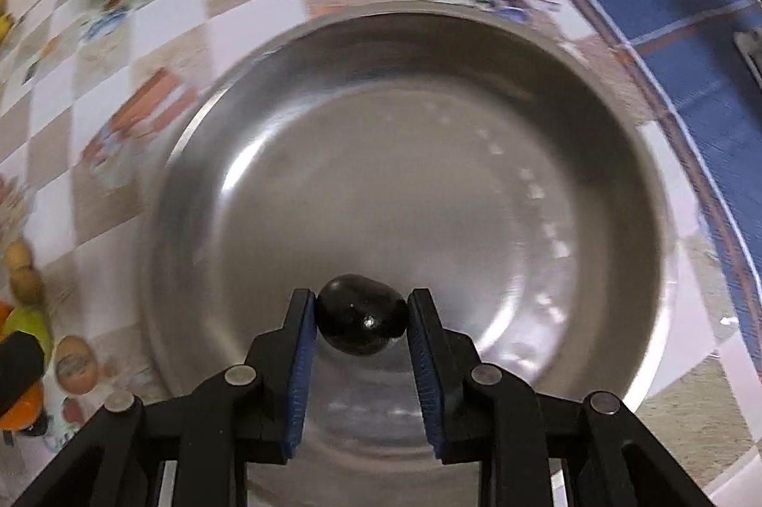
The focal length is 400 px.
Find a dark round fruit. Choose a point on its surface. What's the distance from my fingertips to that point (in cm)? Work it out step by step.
Where the fingertips would meet: at (360, 309), depth ≈ 12.9 cm
Dark round fruit: at (360, 313), depth ≈ 10.9 cm
Forward = object depth − fingertip depth = 10.9 − 12.9 = -2.0 cm
Right of the fingertips ≈ 0.0 cm
Down from the fingertips ≈ -0.4 cm
Total distance = √(forward² + right² + down²) = √((-2.0)² + 0.0² + (-0.4)²) = 2.0 cm
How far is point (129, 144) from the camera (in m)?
0.230
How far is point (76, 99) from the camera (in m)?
0.257
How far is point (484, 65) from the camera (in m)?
0.181
